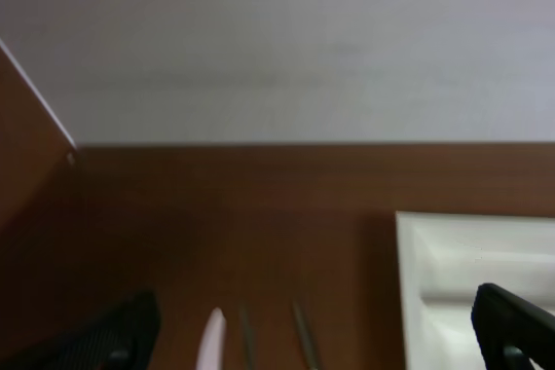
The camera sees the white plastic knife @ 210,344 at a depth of 37.2 cm.
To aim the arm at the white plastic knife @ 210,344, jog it 12.1 cm left and 25.1 cm down.
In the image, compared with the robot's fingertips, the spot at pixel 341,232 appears higher.
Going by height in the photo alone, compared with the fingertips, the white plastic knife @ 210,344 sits lower.
